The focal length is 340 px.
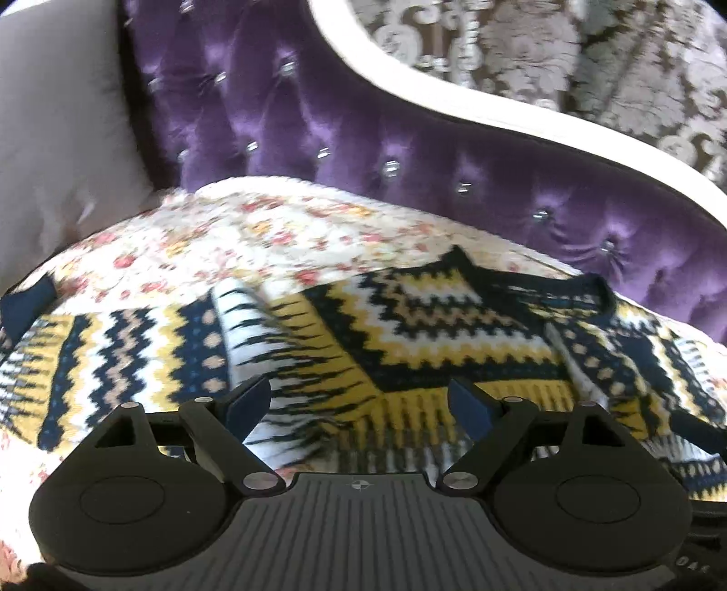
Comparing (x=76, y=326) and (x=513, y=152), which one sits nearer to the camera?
(x=76, y=326)

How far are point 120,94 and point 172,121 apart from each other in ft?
0.344

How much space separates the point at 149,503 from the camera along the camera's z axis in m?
0.047

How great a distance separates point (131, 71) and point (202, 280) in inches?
13.63

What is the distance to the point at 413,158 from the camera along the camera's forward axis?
14.77 inches

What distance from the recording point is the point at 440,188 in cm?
38.0

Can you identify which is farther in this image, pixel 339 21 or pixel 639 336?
pixel 339 21

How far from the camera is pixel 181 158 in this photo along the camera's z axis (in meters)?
0.406

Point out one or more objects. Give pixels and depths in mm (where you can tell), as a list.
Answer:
- purple tufted headboard (364,137): 377 mm
- floral bedspread (255,232): 328 mm
- pale grey pillow (59,137)
- small knitted sweater (409,328): 247 mm

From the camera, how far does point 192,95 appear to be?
352 mm

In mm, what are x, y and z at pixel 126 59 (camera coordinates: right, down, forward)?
(-311, -325, 279)

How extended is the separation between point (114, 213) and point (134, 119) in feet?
0.502

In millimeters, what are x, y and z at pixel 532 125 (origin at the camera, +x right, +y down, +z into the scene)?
(204, -209, 321)

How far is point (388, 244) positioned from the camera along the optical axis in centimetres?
33.6

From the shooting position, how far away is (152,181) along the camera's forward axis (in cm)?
38.6

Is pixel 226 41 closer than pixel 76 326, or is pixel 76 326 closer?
pixel 76 326

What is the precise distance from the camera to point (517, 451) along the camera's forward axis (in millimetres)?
70

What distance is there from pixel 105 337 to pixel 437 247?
1.032 ft
